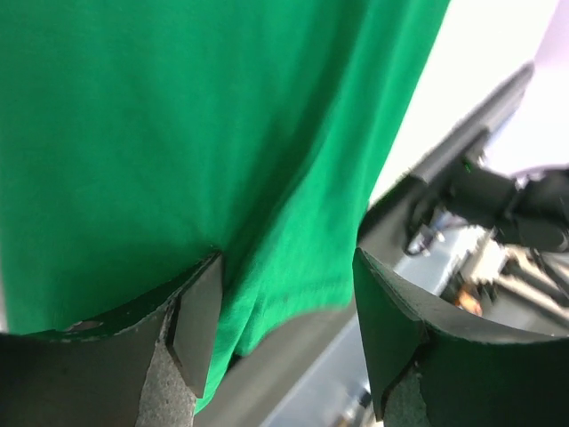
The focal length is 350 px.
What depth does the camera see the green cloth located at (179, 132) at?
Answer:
10.9 centimeters
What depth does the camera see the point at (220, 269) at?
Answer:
13.8 centimeters
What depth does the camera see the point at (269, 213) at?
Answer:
16.0 centimeters
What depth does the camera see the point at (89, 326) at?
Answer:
7.1 centimeters
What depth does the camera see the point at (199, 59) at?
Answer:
10.3 centimeters
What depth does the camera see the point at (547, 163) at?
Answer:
61.0 centimeters
